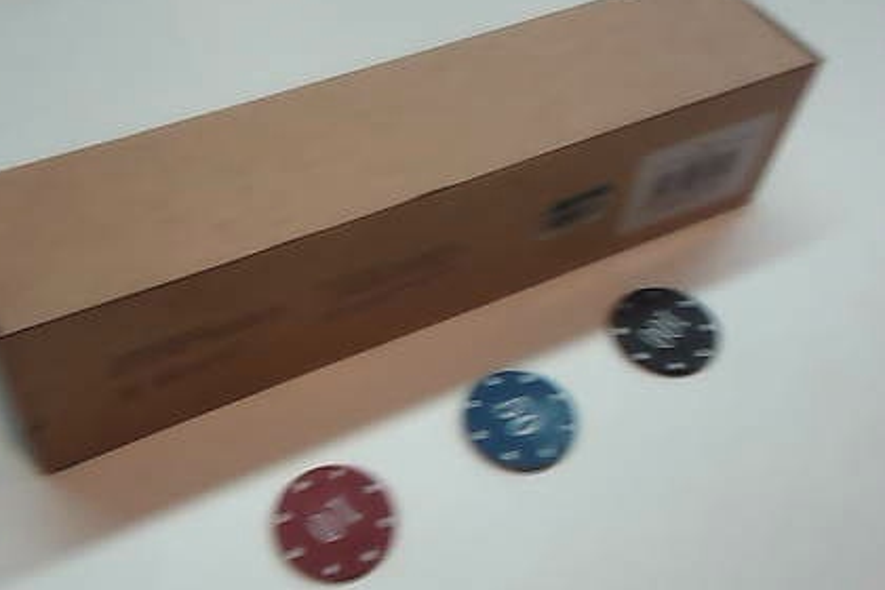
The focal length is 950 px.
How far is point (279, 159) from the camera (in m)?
0.299
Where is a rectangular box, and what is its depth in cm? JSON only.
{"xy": [359, 194], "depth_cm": 29.1}
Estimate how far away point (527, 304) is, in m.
0.355
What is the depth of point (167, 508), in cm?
29.9
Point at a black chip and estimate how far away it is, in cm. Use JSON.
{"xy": [664, 329], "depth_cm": 34.9}
